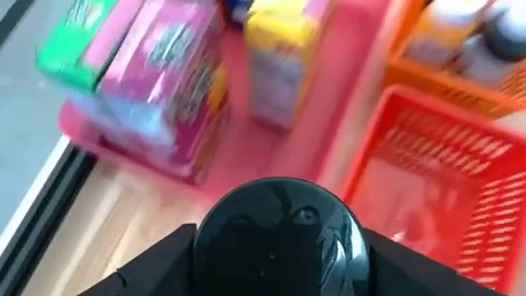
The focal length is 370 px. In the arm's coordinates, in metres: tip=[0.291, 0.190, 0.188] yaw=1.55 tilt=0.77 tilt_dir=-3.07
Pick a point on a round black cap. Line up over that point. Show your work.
Round black cap: pixel (281, 267)
Spot straight below the gripper: (276, 242)
Error right in the picture ≈ 0.001 m
Error up in the picture ≈ -0.011 m
Picture right, in the arm's axes = (cos(yaw), sin(yaw)) = (cos(1.55), sin(1.55)) = (0.021, 1.000)
Picture up, in the arm's axes = (-sin(yaw), cos(yaw)) = (-1.000, 0.021)
Move = error right × picture right + error up × picture up = 0.001 × (0.021, 1.000) + (-0.011) × (-1.000, 0.021) = (0.011, 0.001) m
New position = tip + move = (0.291, 0.190) + (0.011, 0.001) = (0.302, 0.191) m
Length of the move = √(0.011² + 0.001²) = 0.011 m
Lined up before moving (within 0.02 m)? 0.011 < 0.02, so yes
